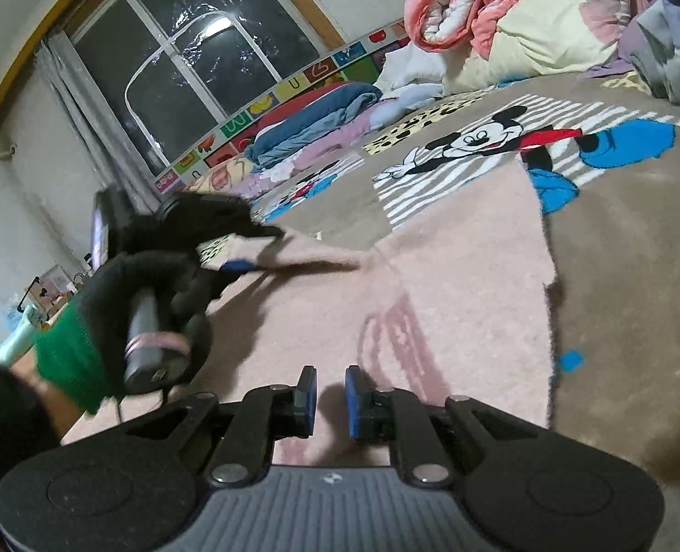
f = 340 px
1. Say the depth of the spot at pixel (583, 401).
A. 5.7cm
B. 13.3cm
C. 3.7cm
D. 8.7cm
D.
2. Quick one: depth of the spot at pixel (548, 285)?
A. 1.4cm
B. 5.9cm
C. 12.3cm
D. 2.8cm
C.
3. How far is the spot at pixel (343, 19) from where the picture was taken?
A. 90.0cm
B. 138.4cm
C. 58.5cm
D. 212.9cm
B.
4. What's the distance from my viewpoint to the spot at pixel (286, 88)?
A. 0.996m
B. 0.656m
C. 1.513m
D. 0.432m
C.
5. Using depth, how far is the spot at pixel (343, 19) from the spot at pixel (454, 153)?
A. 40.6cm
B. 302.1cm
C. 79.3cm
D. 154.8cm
D.
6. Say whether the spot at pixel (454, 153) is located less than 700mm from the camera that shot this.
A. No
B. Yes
B.
